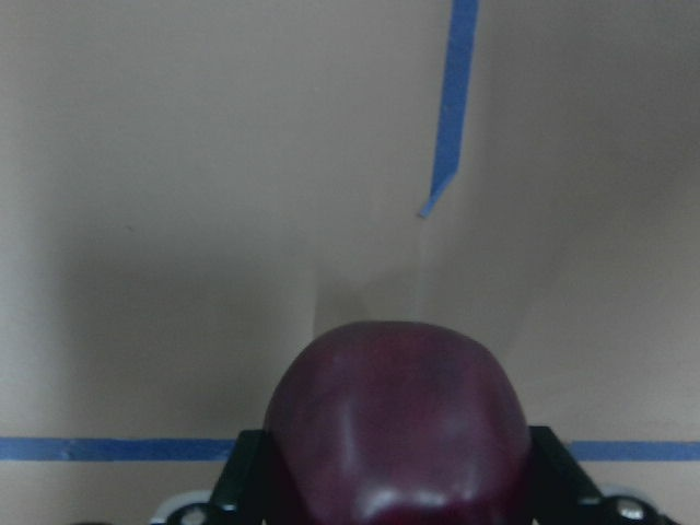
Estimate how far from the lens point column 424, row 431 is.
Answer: Approximately 130mm
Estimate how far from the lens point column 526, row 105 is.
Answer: Approximately 192mm
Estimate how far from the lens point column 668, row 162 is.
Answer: Approximately 201mm
